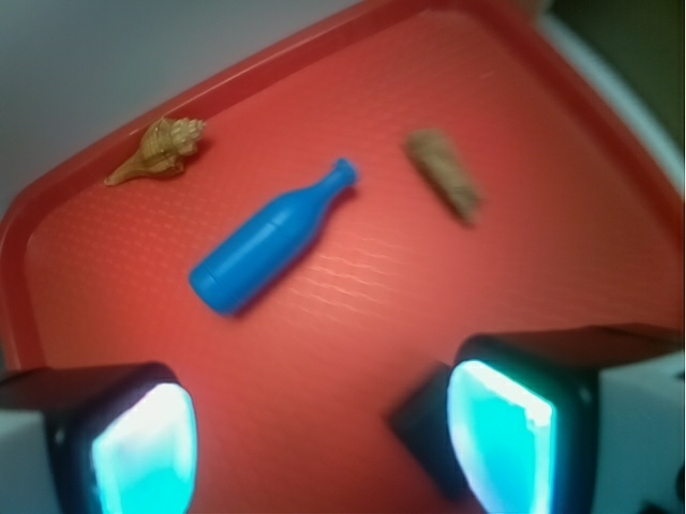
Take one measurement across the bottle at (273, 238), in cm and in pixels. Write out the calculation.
Physical span ~ 11.5 cm
Edges: (204, 300), (354, 167)
Apparent span = sqrt((354 - 204)**2 + (300 - 167)**2) = 200 px
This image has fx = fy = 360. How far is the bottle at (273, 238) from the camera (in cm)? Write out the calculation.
Distance from the camera = focal length * physical span / apparent span = 360 * 11.5 / 200 = 20.7 cm
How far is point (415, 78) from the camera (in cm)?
23.4
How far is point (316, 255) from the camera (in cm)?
21.2
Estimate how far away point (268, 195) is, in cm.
22.5
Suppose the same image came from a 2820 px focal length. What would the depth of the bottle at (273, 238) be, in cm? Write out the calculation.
Distance from the camera = focal length * physical span / apparent span = 2820 * 11.5 / 200 = 162.2 cm
